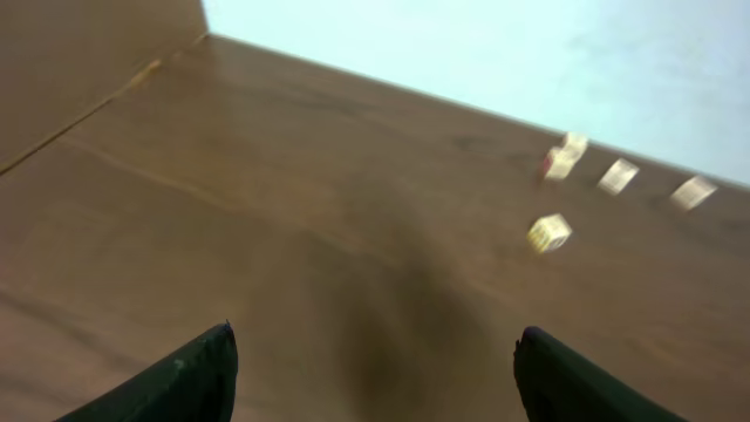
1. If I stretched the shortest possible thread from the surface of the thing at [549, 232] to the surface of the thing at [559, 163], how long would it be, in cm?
10.1
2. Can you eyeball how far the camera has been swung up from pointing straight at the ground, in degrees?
39
